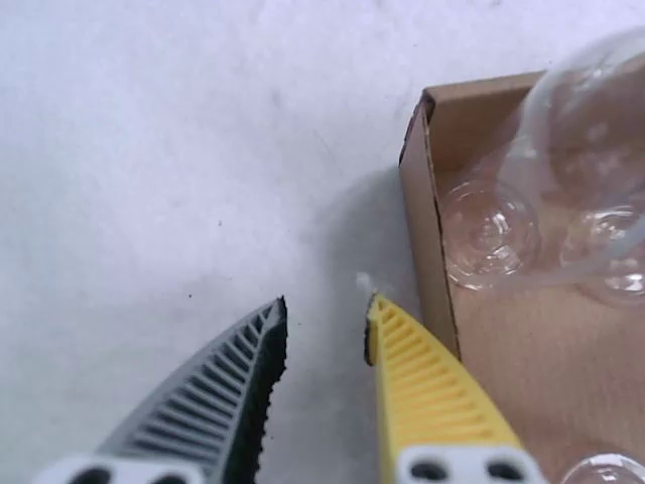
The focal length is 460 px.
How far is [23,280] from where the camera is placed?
150 millimetres

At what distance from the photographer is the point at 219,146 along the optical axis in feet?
0.515

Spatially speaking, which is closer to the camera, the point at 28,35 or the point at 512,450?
the point at 512,450

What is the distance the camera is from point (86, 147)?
0.514 feet

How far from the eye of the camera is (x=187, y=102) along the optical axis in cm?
15.9

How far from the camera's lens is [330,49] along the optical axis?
162 millimetres

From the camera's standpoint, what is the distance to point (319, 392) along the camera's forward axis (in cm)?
14.6

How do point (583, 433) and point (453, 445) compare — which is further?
point (583, 433)

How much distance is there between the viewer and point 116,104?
0.159 metres

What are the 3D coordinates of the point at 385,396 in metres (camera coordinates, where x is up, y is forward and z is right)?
(-0.033, 0.095, 0.015)

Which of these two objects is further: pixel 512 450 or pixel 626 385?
pixel 626 385

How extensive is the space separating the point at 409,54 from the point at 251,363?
0.120 m

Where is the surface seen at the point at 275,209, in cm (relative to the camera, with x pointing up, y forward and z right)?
(1.0, 15.4, -1.3)

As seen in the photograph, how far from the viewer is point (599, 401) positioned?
142mm

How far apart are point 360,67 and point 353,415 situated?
0.117 metres

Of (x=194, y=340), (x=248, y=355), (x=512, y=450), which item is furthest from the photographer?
(x=194, y=340)

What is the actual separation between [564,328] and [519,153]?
0.057 m

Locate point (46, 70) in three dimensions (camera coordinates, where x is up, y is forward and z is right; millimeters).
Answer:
(59, 161, -93)

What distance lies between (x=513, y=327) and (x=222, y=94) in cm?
12.4

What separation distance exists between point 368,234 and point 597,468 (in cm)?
9.9

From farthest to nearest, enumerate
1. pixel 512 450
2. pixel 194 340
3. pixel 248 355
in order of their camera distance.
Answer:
1. pixel 194 340
2. pixel 248 355
3. pixel 512 450

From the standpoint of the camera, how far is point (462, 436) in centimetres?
8.3

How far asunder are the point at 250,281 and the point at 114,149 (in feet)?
0.214
